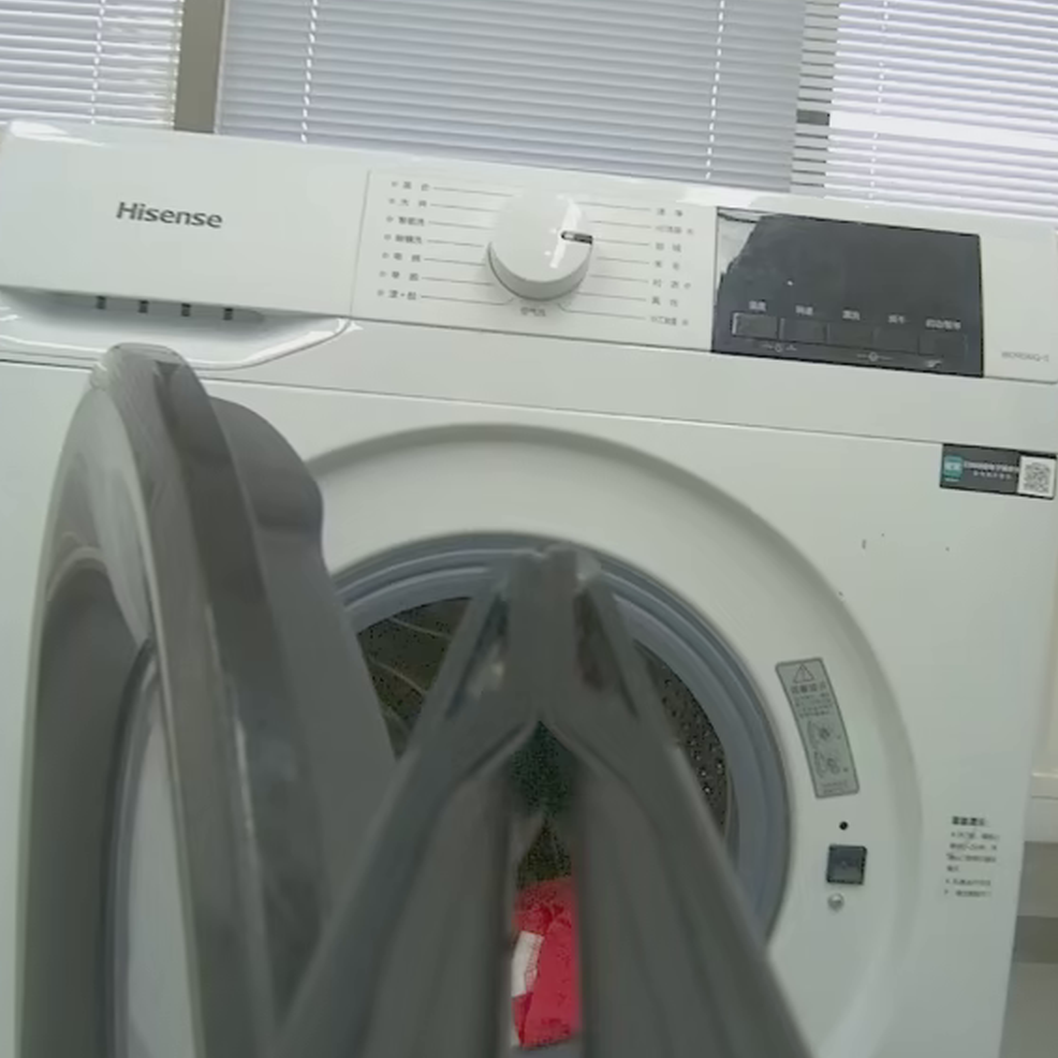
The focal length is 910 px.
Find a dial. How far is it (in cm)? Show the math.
Pixel: (542, 246)
Edge pixels: (489, 246), (592, 246)
Apparent size = 592 - 489 = 103 px
True size ~ 5.2 cm
Depth = focal length * true size / apparent size = 910 * 5.2 / 103 = 45.9 cm
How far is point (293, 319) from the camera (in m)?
0.458
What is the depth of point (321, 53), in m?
1.342
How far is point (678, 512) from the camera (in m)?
0.473
